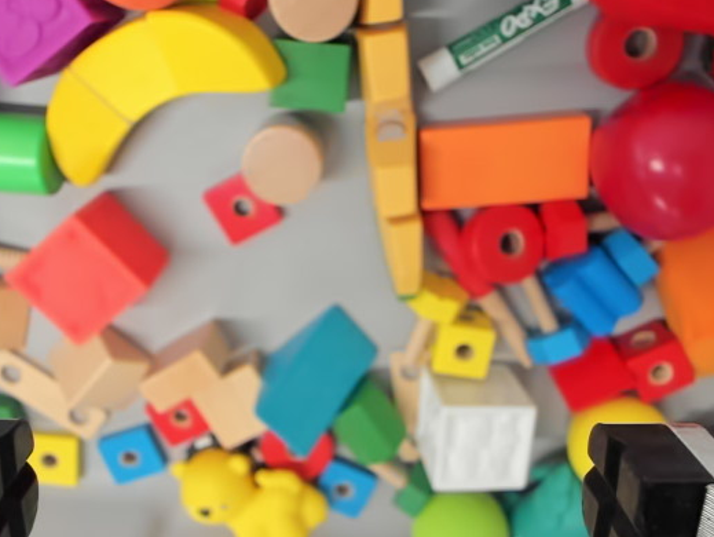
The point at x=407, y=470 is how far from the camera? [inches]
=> 18.4 inches
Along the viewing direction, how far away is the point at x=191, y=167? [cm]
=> 40.6 centimetres
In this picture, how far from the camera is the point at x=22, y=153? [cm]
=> 36.7 centimetres
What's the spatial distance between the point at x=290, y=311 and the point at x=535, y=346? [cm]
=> 14.1 centimetres
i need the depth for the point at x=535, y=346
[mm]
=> 419 millimetres
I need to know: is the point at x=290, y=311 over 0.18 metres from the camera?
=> Yes
